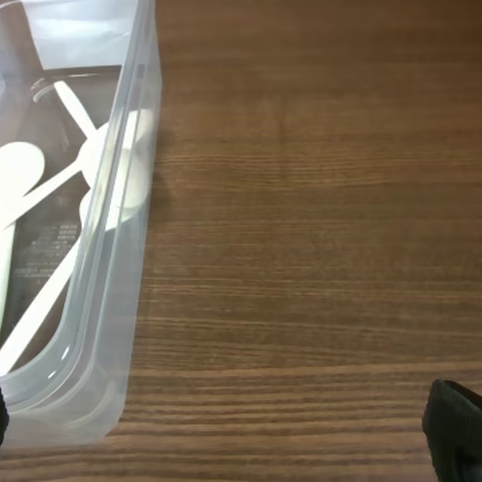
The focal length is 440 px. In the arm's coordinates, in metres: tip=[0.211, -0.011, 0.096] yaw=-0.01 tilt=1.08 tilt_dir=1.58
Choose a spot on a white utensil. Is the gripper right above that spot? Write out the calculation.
White utensil: at (14, 166)
Where the gripper would land: (223, 479)
Gap right in the picture: about -0.142 m
Gap up in the picture: about 0.189 m
Picture right, in the arm's axes = (cos(yaw), sin(yaw)) = (cos(-0.01), sin(-0.01)) = (1.000, -0.010)
Picture up, in the arm's axes = (-sin(yaw), cos(yaw)) = (0.010, 1.000)
Move = gap right * picture right + gap up * picture up = -0.142 * (1.000, -0.010) + 0.189 * (0.010, 1.000) = (-0.140, 0.190) m
Goal = tip + move = (0.211, -0.011) + (-0.140, 0.190) = (0.071, 0.179) m
Length of the move = sqrt((-0.140)^2 + 0.190^2) = 0.236 m
Lined up (within 0.02 m)? 0.236 >= 0.02, so no
